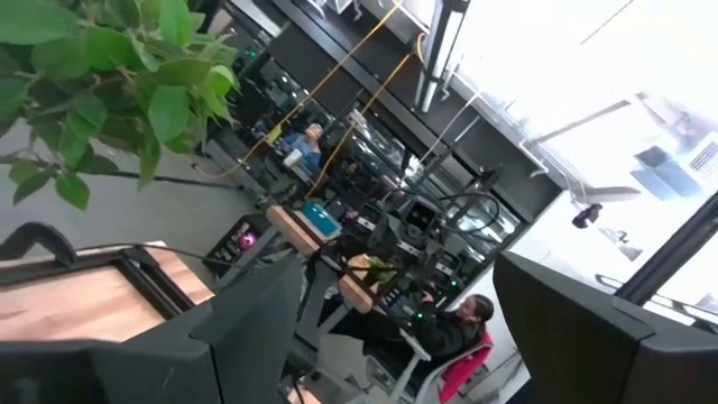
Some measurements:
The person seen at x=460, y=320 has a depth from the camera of 225 centimeters.
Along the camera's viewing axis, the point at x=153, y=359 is 4 centimeters out.
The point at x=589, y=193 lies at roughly 418 centimeters from the camera.
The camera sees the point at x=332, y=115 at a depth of 443 centimeters.
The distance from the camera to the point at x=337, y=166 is 441 centimeters.
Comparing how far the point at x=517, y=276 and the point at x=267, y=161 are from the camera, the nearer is the point at x=517, y=276.
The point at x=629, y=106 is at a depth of 284 centimeters.
